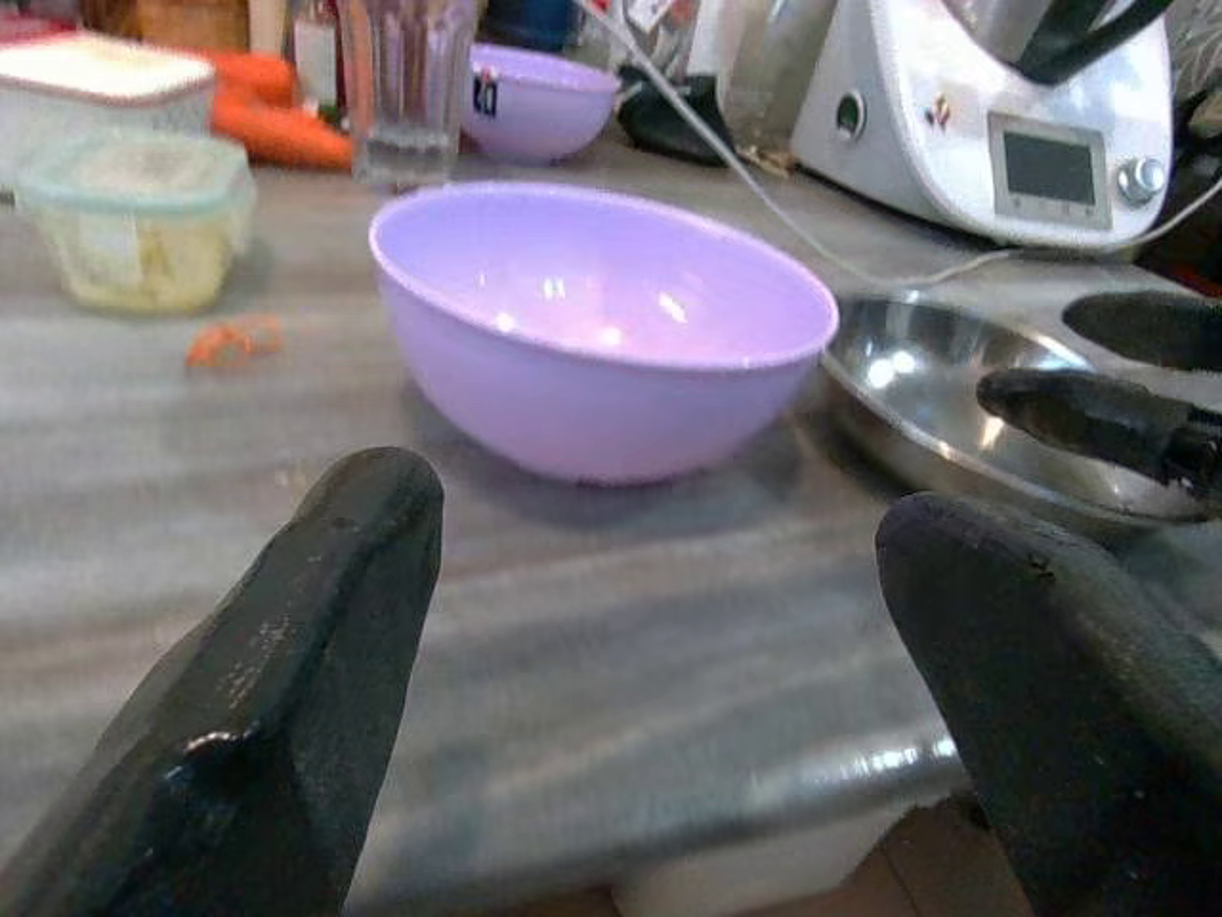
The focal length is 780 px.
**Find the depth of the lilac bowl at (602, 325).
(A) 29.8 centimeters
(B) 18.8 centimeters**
A

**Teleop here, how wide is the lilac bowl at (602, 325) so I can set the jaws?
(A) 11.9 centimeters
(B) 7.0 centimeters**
A

